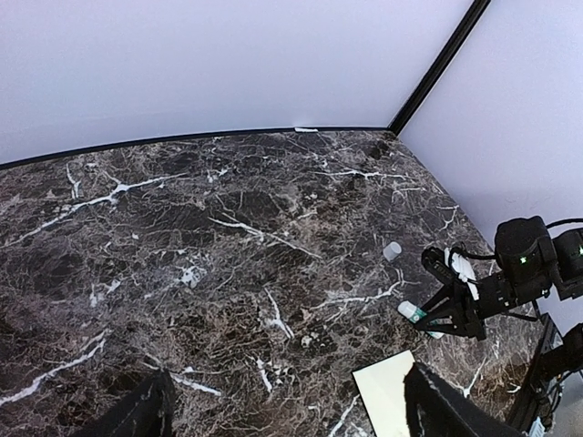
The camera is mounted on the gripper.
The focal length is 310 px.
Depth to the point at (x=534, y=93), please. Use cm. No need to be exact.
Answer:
About 56 centimetres
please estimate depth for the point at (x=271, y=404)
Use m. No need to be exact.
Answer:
About 0.29 metres
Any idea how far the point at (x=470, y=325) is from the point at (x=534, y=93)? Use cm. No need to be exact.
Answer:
About 63 centimetres
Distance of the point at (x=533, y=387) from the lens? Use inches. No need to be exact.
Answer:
About 17 inches
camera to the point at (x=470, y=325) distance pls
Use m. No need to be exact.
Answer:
About 0.35 metres
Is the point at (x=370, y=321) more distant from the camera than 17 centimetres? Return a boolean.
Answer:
True
